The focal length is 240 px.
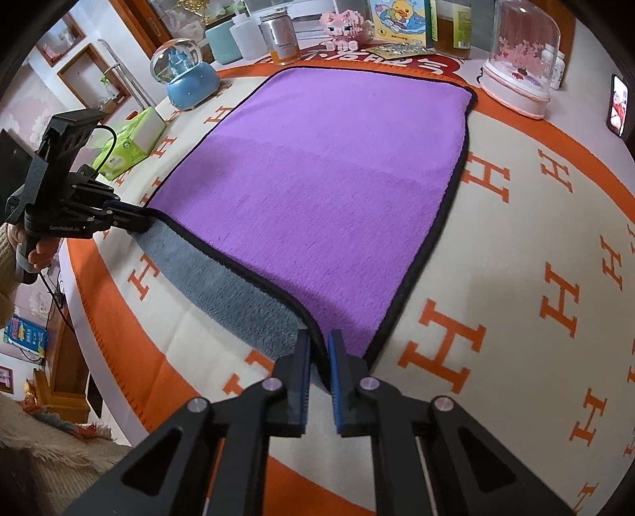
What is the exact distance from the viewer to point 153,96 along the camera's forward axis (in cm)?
103.1

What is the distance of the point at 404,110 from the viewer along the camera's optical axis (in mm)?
198

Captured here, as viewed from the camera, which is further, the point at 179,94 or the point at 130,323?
the point at 179,94

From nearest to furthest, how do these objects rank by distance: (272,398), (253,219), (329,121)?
1. (272,398)
2. (253,219)
3. (329,121)

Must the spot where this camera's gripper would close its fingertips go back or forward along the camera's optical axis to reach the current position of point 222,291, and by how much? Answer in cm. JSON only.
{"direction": "forward", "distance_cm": 3.7}

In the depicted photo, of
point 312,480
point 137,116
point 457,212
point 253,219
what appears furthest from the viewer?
point 137,116

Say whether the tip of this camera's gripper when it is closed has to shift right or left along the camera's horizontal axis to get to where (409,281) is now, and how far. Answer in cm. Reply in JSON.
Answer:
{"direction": "right", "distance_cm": 5.6}

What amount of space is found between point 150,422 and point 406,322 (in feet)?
0.764

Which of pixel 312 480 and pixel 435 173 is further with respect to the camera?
pixel 435 173

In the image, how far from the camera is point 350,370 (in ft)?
0.284

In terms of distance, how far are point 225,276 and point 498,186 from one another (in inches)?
9.24

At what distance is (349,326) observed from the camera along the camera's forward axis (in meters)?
0.145

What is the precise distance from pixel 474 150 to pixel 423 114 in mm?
63

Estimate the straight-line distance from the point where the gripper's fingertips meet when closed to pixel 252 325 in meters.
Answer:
0.048

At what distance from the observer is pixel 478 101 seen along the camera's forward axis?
19.6cm

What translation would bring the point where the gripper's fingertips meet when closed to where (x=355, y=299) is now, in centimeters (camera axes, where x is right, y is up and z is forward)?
(2.2, 2.0, 2.1)

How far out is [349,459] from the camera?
11.8 cm

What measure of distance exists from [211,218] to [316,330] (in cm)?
14.5

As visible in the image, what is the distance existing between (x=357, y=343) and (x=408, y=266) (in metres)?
0.059

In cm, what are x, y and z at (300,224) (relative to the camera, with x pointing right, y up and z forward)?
(-1.3, 3.6, 17.8)

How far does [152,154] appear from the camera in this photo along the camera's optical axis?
11.87 inches

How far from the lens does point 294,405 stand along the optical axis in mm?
68

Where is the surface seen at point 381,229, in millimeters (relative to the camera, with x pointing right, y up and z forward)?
(44, 30, 162)

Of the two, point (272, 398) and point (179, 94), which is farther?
point (179, 94)

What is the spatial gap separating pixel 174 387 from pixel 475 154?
333 mm

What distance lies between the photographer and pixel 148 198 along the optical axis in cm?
25.3

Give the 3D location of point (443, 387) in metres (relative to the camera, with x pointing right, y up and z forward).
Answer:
(0.076, -0.069, 0.122)
